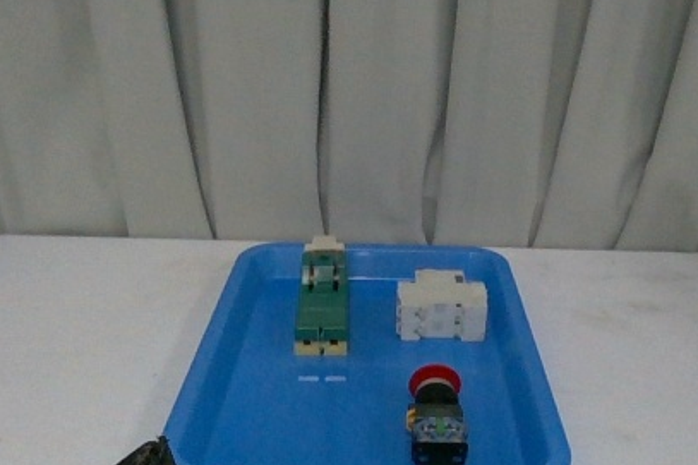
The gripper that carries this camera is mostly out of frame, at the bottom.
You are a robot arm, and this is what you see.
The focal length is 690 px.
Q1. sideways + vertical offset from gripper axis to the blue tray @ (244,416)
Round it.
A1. Shift 4 inches to the left and 10 inches down.

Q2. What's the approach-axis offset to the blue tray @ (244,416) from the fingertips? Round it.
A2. About 13 inches, forward only.

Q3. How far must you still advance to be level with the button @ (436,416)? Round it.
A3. Roughly 11 inches.

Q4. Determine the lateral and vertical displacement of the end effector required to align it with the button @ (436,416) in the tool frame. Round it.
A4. The alignment correction needed for the button @ (436,416) in the end effector's frame is 1 inch to the right and 9 inches down.

